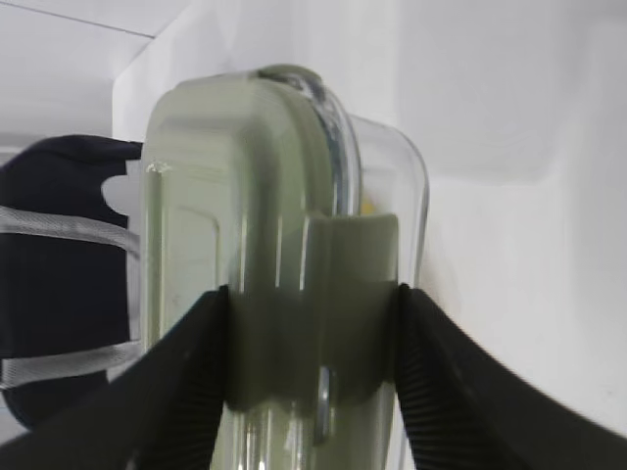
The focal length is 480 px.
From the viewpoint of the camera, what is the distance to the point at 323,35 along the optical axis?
15.29 inches

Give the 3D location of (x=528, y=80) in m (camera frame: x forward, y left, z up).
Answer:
(0.257, -0.113, 0.072)

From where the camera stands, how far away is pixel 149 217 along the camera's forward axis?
0.497 ft

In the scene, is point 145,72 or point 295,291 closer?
point 295,291

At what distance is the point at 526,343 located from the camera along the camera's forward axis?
0.860ft

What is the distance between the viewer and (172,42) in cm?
62.2

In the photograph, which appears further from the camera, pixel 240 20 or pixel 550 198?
pixel 240 20

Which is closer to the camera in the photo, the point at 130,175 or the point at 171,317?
the point at 171,317

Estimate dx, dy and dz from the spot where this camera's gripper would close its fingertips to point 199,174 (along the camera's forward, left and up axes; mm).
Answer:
(3, 29, 36)

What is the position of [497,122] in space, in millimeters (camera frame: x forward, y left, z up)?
(273, -102, 53)

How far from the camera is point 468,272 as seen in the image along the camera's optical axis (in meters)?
0.289

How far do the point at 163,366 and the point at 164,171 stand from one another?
74mm

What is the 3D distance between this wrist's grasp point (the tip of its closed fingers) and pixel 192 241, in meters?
0.039

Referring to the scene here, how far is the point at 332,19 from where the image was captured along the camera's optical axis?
37.9 centimetres

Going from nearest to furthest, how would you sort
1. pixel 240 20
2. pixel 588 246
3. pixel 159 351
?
pixel 159 351 < pixel 588 246 < pixel 240 20

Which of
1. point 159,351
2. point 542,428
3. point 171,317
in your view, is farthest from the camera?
point 171,317

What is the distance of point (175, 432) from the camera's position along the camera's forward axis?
2.85 inches

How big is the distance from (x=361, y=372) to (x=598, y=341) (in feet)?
0.605

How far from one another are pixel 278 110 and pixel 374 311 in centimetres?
4.8

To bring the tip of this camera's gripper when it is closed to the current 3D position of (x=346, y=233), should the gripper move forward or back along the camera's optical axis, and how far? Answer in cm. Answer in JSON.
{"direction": "back", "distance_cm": 2.4}

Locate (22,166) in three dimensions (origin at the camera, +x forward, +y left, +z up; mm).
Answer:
(352, 213, 36)

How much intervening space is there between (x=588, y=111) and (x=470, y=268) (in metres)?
0.106

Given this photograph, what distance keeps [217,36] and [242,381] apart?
0.489 m

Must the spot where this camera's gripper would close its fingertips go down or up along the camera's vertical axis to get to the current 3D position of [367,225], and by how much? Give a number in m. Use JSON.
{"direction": "up", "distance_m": 0.024}

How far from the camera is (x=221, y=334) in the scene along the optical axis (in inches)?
4.04

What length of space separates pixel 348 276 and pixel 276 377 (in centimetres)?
2.6

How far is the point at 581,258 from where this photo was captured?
9.42 inches
